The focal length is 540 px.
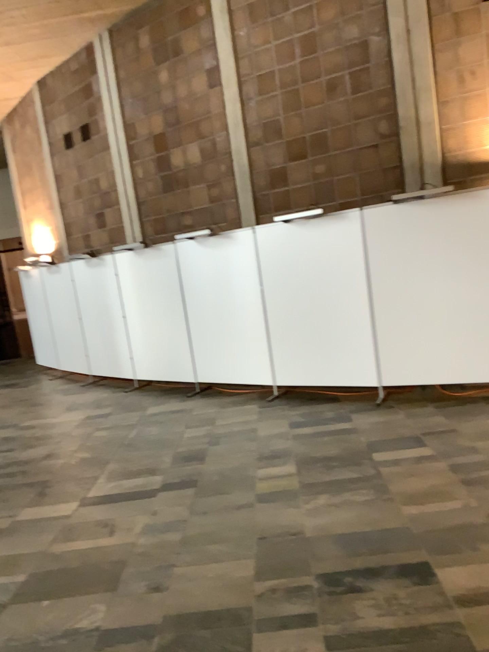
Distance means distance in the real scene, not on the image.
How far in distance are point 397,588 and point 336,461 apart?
1535 mm

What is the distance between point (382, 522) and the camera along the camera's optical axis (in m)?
3.15

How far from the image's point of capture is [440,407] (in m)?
4.96

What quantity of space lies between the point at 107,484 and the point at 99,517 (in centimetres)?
56

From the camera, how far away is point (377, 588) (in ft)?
8.47

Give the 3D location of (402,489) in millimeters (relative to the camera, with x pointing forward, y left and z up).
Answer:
(3508, -1038, -1110)

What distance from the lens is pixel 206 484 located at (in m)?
3.98

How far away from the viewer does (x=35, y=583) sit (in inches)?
119

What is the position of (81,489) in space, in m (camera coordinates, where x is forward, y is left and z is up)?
(4.23, 1.27, -1.34)

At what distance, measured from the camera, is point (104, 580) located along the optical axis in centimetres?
294

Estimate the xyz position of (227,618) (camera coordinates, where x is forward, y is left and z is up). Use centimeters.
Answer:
(249, 8, -139)

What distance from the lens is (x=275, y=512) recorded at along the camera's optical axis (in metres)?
3.43

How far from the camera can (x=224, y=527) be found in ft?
10.9

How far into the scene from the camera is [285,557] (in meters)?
2.91
